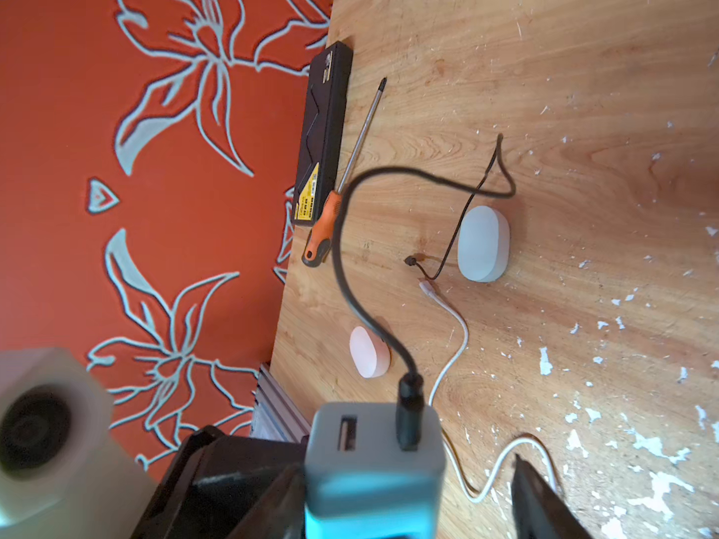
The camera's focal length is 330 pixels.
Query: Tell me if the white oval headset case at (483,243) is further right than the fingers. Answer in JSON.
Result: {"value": true}
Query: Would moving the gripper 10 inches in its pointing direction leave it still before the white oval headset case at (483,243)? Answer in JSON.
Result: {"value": false}
